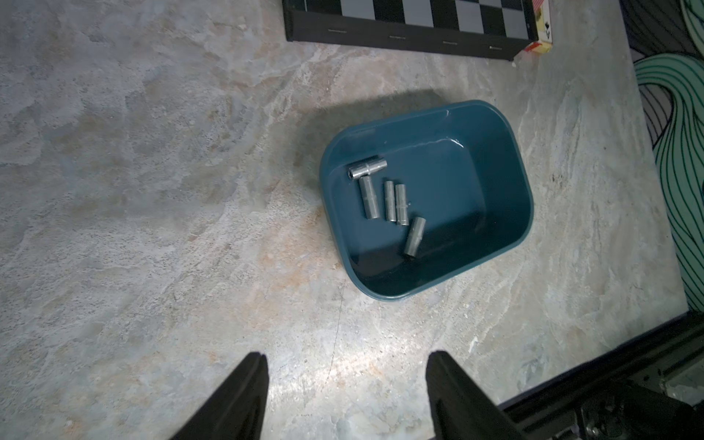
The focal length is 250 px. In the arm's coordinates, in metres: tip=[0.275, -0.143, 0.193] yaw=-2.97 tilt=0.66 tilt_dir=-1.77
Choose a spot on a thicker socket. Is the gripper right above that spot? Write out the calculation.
Thicker socket: at (402, 204)
Going straight down, the gripper lands at: (302, 297)
Error right in the picture ~ 0.118 m
Error up in the picture ~ 0.101 m
Picture right, in the arm's axes = (cos(yaw), sin(yaw)) = (cos(-2.97), sin(-2.97)) = (-0.985, -0.171)
Picture up, in the arm's axes = (-sin(yaw), cos(yaw)) = (0.171, -0.985)
Move = error right * picture right + error up * picture up = 0.118 * (-0.985, -0.171) + 0.101 * (0.171, -0.985) = (-0.099, -0.120) m
Target = tip + move = (0.275, -0.143) + (-0.099, -0.120) = (0.176, -0.263) m
Length of the move = sqrt((-0.099)**2 + (-0.120)**2) = 0.156 m
Lined up (within 0.02 m)? 0.156 >= 0.02, so no
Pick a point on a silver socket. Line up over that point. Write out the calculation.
Silver socket: at (414, 239)
Going straight down, the gripper lands at: (302, 297)
Error right in the picture ~ 0.133 m
Error up in the picture ~ 0.061 m
Picture right, in the arm's axes = (cos(yaw), sin(yaw)) = (cos(-2.97), sin(-2.97)) = (-0.985, -0.171)
Picture up, in the arm's axes = (-sin(yaw), cos(yaw)) = (0.171, -0.985)
Move = error right * picture right + error up * picture up = 0.133 * (-0.985, -0.171) + 0.061 * (0.171, -0.985) = (-0.121, -0.083) m
Target = tip + move = (0.275, -0.143) + (-0.121, -0.083) = (0.154, -0.226) m
Length of the move = sqrt((-0.121)**2 + (-0.083)**2) = 0.147 m
Lined up before the move (within 0.02 m)? 0.147 >= 0.02, so no
